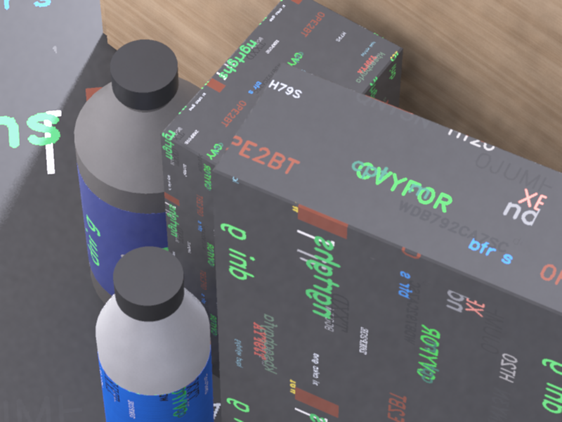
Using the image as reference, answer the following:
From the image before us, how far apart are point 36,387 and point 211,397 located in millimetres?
103

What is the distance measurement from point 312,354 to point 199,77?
317 millimetres

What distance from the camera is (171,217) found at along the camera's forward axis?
1.01 metres

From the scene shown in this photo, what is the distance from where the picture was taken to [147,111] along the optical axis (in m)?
1.01

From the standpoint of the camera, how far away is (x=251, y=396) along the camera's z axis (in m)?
0.93

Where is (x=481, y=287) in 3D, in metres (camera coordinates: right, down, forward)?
(0.070, 0.027, 0.790)

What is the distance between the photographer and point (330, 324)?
85.9cm

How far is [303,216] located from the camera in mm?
809

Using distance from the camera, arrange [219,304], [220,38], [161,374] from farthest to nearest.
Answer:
[220,38]
[161,374]
[219,304]

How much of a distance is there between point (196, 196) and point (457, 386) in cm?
18.3

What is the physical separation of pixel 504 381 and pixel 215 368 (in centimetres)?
28.8

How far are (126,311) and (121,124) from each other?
9.6 cm

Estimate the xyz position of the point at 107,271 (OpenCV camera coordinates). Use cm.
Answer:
(-8.4, 2.9, 109.4)

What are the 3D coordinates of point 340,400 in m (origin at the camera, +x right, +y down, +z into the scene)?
(0.024, 0.075, 0.901)

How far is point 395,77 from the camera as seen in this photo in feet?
3.28

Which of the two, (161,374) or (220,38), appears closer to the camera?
(161,374)

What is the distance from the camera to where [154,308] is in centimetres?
95.8

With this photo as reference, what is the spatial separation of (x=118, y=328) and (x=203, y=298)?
0.256ft

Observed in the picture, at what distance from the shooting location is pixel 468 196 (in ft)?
2.65

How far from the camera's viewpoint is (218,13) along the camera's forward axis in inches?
43.72

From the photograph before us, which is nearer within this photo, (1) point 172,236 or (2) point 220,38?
(1) point 172,236

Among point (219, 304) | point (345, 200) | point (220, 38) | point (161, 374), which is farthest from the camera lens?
point (220, 38)

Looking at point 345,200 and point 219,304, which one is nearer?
point 345,200
